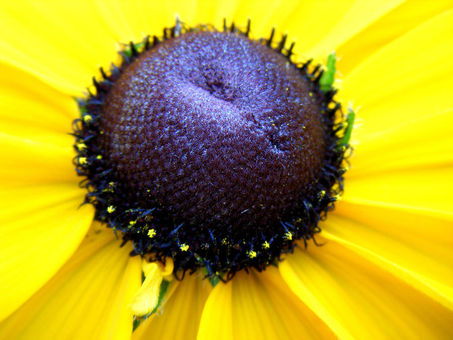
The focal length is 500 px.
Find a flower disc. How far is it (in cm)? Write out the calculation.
Position in the image: (211, 150)
Edge pixels: (78, 130), (342, 170)
Apparent size = √((342 - 78)² + (170 - 130)²) = 267 px
True size ≈ 1.8 cm
Distance from the camera = focal length · true size / apparent size = 500 · 1.8 / 267 = 3.4 cm
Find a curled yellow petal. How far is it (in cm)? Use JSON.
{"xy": [148, 292], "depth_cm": 3.1}
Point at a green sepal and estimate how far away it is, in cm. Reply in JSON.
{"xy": [157, 306], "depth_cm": 3.3}
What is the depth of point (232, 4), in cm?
4.4
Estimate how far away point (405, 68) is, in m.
0.040
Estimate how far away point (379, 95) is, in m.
0.041
